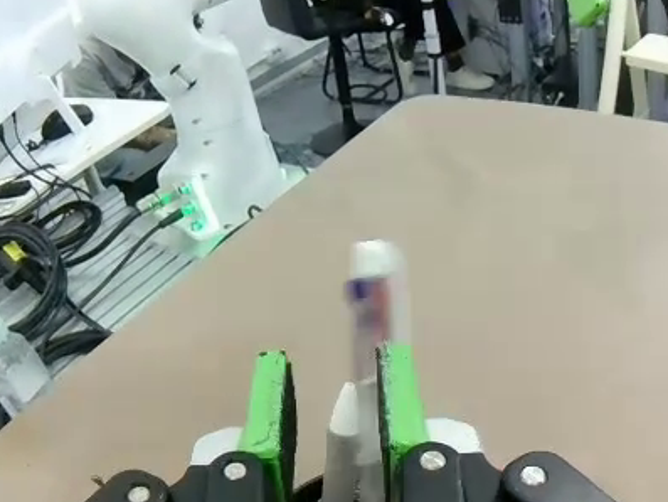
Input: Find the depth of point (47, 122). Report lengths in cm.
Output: 105.4 cm.
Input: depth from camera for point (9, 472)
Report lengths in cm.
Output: 34.9 cm.
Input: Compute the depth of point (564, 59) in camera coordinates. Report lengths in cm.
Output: 222.9 cm.
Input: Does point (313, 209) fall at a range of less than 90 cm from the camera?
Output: Yep.
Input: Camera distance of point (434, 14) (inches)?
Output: 94.0 in.
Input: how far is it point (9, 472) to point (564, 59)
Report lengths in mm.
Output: 2375 mm.
